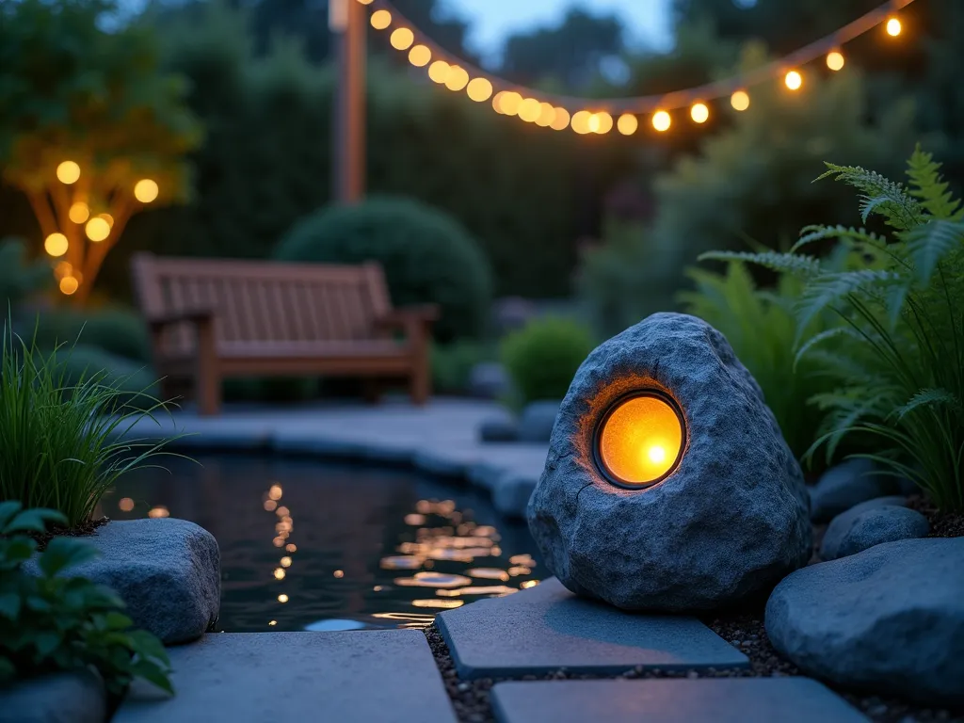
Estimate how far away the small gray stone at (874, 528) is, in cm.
228.9
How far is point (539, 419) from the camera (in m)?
5.086
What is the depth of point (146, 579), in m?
1.950
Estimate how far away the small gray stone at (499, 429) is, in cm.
513.7
